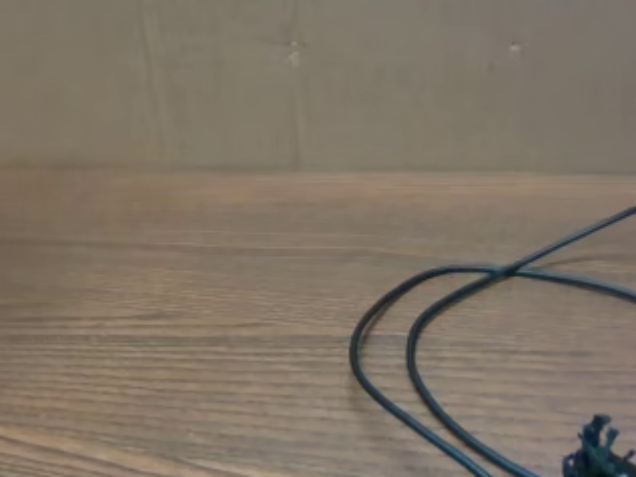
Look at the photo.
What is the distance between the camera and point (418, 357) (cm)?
Roughly 39.4 cm from the viewpoint.

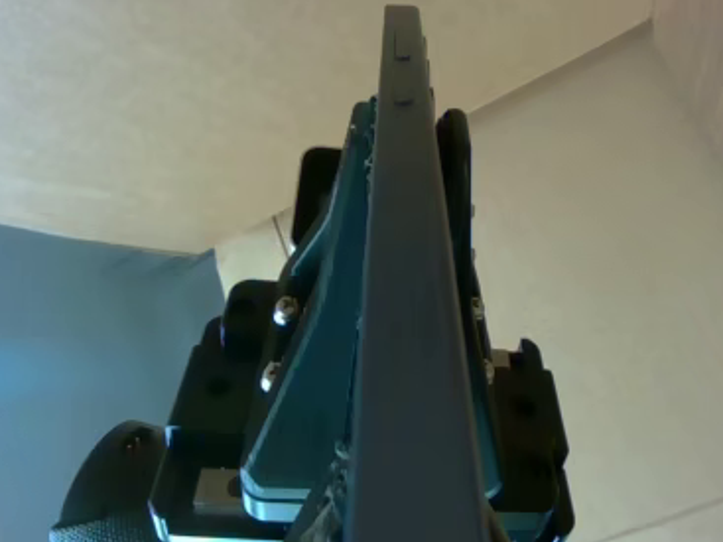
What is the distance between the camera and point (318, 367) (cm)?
Roughly 12.6 cm from the viewpoint.

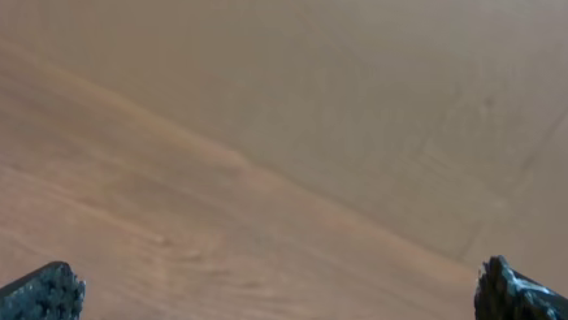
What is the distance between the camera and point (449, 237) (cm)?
Roughly 65.8 cm from the viewpoint.

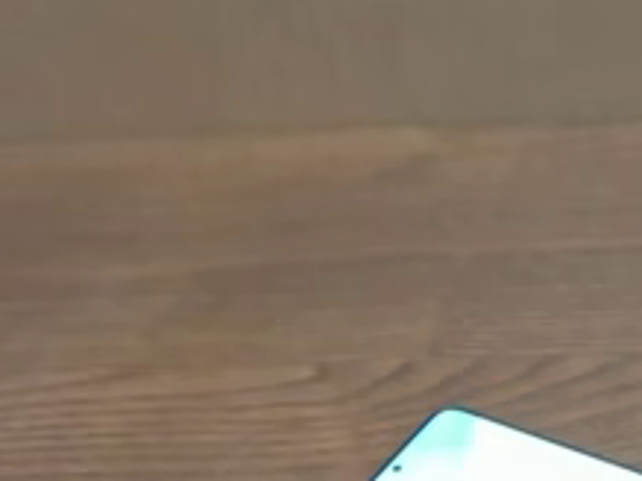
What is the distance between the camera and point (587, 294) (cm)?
Roughly 42.2 cm from the viewpoint.

